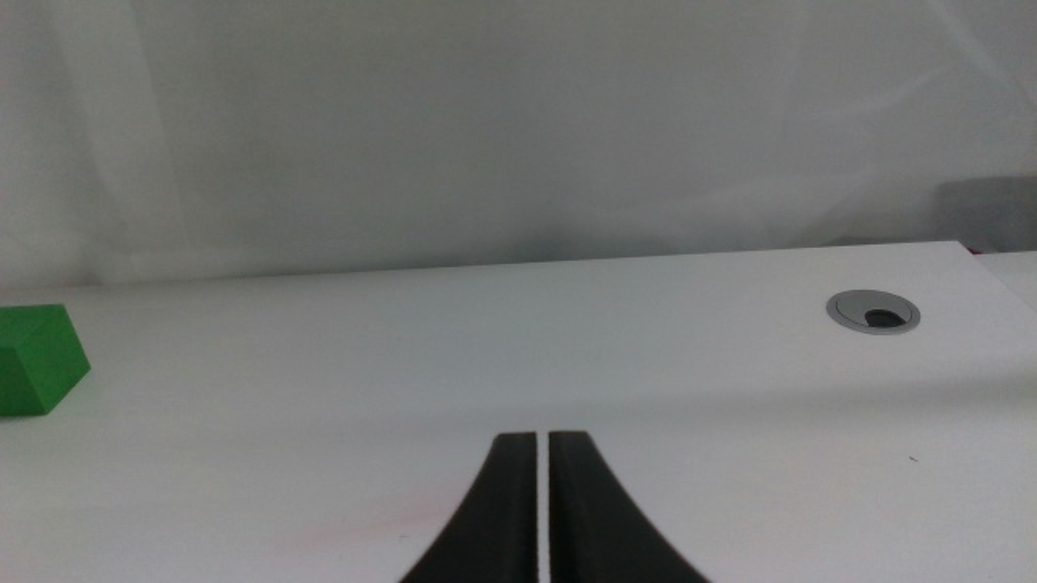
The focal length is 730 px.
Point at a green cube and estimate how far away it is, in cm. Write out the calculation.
Pixel: (34, 360)
Edges: (45, 305), (45, 413)
Size in the image = 413 - 305 = 108 px
Actual size ~ 6.7 cm
Distance from the camera = focal length * actual size / size in the image = 730 * 6.7 / 108 = 45.3 cm
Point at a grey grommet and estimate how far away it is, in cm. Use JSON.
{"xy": [870, 311], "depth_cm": 48.4}
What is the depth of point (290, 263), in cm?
59.9
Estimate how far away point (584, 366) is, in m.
0.45
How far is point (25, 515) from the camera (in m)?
0.37
